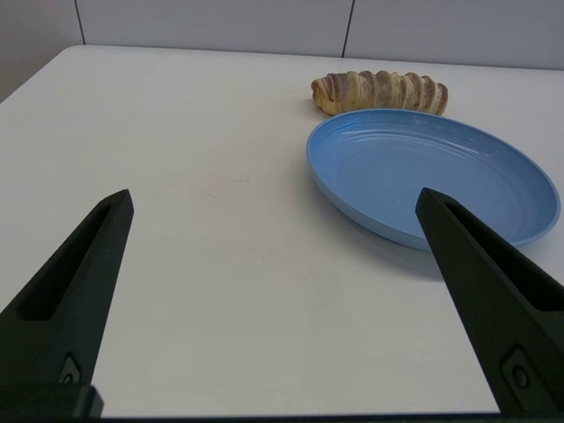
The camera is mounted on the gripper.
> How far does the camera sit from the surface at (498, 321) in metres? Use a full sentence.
The surface at (498, 321) sits 0.086 m from the camera.
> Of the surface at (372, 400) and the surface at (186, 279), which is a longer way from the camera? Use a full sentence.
Checking the surface at (372, 400) against the surface at (186, 279), the farther from the camera turns out to be the surface at (186, 279).
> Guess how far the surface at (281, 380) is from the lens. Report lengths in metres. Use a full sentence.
The camera is separated from the surface at (281, 380) by 0.201 m.
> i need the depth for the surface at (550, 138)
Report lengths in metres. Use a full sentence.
From where the picture was taken, the surface at (550, 138) is about 0.452 m away.
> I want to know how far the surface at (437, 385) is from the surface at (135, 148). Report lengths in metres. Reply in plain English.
Straight-line distance, the surface at (437, 385) to the surface at (135, 148): 0.312 m.
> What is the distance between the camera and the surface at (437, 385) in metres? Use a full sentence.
Relative to the camera, the surface at (437, 385) sits at a depth of 0.209 m.
